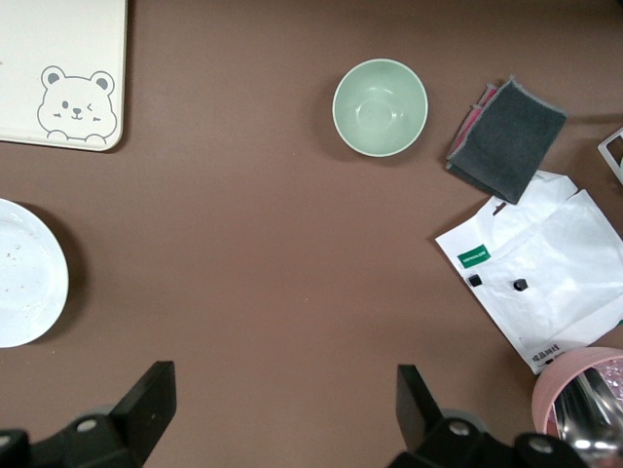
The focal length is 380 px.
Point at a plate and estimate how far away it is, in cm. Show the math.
Location: (33, 265)
Edges: (34, 215), (34, 338)
Apparent span = 338 - 215 = 123 px
True span ~ 18.2 cm
Distance from the camera = focal length * true span / apparent span = 380 * 18.2 / 123 = 56.2 cm
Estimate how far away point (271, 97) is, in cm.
53.0
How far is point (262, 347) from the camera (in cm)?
58.0
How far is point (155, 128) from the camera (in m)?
0.54
